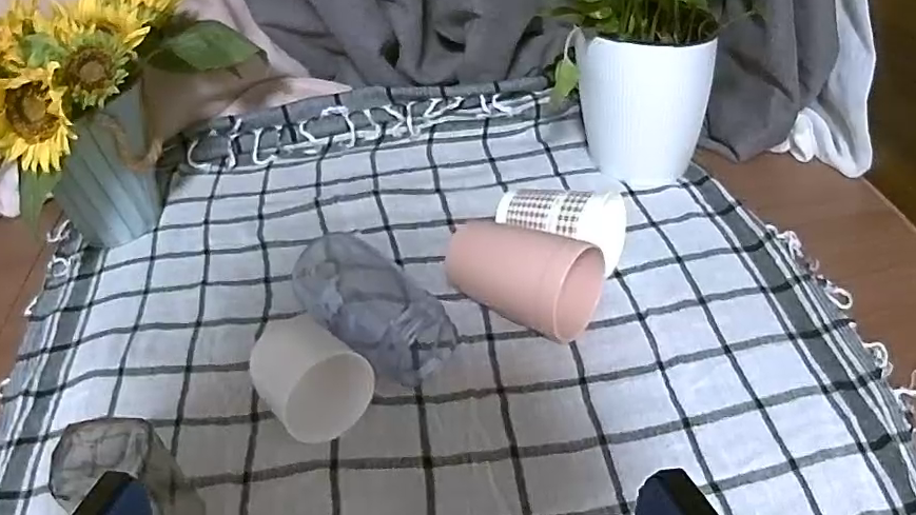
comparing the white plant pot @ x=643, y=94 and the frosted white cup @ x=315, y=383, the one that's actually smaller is the frosted white cup.
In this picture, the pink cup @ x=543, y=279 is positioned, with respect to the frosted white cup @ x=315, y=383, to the right.
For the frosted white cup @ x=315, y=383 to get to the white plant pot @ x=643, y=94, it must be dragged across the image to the right.
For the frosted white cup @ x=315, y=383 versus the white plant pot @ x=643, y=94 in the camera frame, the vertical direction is down.
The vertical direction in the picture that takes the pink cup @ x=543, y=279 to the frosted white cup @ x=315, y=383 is down.
